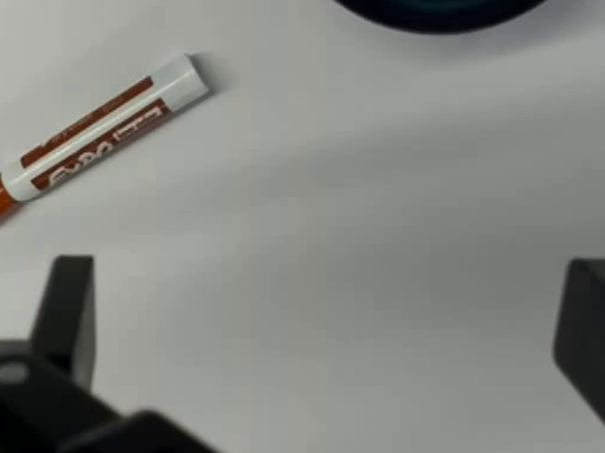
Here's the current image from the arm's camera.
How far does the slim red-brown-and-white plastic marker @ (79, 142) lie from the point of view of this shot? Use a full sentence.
From where the picture was taken, the slim red-brown-and-white plastic marker @ (79, 142) is about 34.7 centimeters away.
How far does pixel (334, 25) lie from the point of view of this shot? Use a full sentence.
From where the picture was taken, pixel (334, 25) is about 35.5 centimeters away.
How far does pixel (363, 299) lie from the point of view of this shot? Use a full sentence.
From where the picture was taken, pixel (363, 299) is about 39.4 centimeters away.
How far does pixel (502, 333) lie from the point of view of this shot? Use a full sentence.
From where the picture was taken, pixel (502, 333) is about 40.7 centimeters away.
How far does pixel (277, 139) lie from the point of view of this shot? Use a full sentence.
From where the picture was taken, pixel (277, 139) is about 36.7 centimeters away.
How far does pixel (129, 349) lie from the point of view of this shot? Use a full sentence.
From where the picture was taken, pixel (129, 349) is about 38.8 centimeters away.
